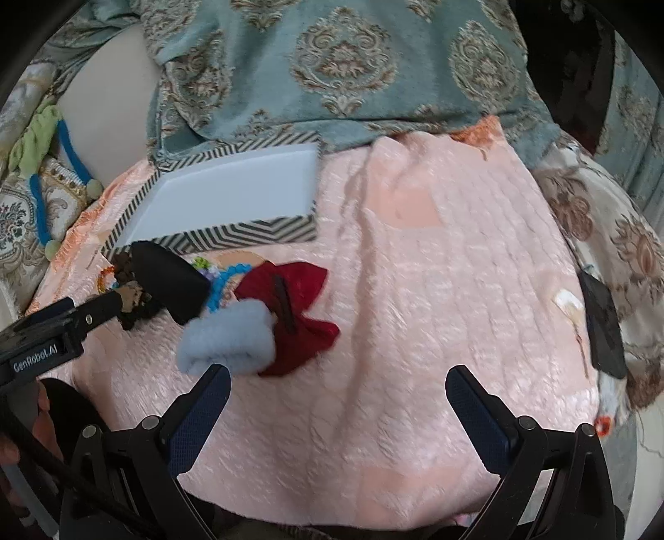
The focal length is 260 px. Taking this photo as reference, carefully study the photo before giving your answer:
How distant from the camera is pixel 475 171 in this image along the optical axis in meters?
0.34

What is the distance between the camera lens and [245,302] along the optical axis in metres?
0.19

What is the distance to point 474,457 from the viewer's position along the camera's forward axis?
0.14 meters

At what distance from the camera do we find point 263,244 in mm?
269

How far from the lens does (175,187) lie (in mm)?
377

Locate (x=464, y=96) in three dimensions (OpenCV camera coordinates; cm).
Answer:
(26.4, -40.3, 35.2)

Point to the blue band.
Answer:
[228,337]

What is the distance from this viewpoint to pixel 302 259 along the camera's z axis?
0.842 feet

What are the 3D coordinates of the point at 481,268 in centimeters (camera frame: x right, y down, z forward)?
(15.1, -2.7, 23.2)

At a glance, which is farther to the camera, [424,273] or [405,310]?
[424,273]

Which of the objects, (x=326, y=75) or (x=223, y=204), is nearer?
(x=223, y=204)

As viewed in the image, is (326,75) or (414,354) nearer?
(414,354)

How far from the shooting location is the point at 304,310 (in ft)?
0.69

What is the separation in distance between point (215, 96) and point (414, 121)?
0.43 m

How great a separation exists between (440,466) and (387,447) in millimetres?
45

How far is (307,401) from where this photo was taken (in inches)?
6.98

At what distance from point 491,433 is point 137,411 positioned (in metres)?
0.28

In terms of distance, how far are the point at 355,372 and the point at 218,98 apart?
582 mm
